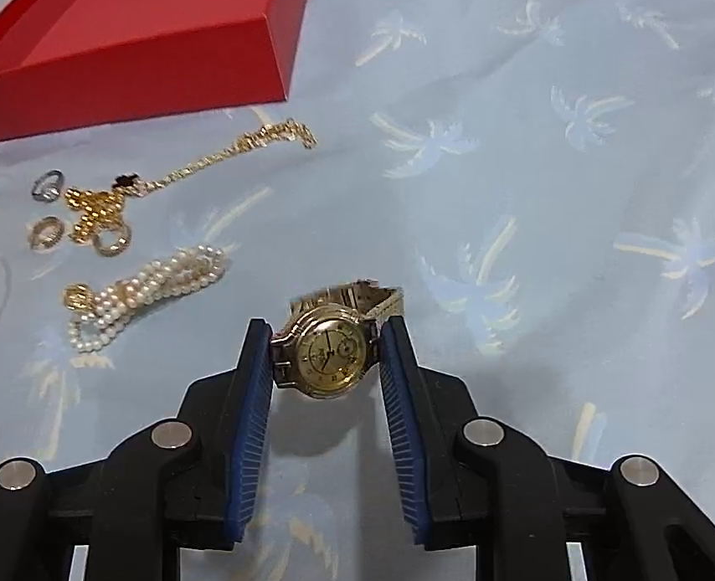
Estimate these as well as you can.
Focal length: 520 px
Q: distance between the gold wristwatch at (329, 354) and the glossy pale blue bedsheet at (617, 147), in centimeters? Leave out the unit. 16.9
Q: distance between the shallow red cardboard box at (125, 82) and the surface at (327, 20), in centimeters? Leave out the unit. 13.1
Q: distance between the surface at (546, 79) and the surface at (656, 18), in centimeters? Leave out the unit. 12.5
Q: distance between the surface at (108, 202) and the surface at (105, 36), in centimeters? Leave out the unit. 18.9
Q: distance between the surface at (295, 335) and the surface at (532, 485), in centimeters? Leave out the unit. 6.2
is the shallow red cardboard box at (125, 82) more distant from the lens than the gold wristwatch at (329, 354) Yes.
